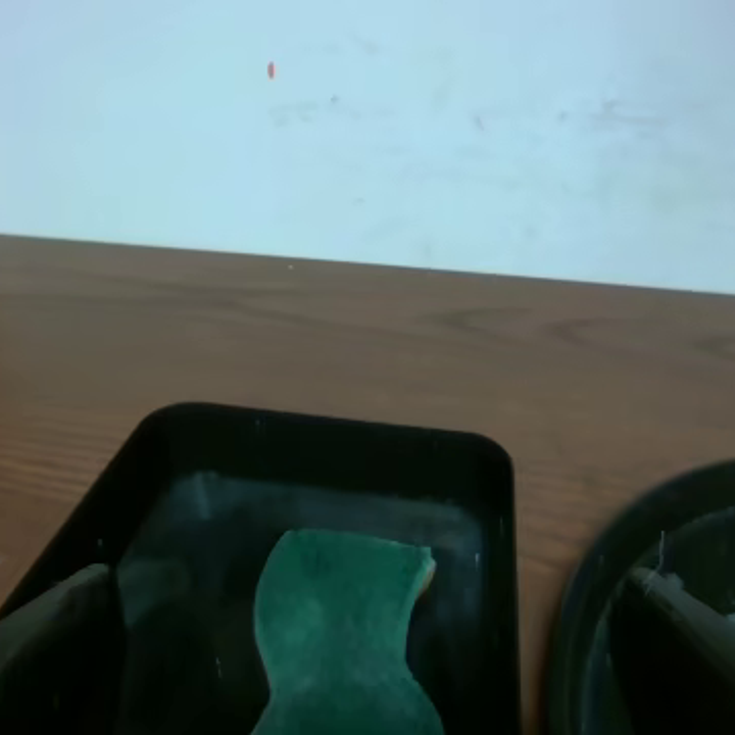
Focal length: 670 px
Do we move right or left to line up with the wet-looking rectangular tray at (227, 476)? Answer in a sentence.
For the wet-looking rectangular tray, it's left.
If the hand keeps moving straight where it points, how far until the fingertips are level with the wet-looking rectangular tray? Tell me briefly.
22.8 cm.
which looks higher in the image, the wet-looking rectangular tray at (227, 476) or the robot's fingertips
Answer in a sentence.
In the image, the wet-looking rectangular tray at (227, 476) appears higher than the robot's fingertips.
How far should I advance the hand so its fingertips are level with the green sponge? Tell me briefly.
Close to 13.1 cm.
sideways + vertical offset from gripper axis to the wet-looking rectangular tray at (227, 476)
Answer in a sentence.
The gripper should go 7.8 cm to the left and 14.0 cm down.
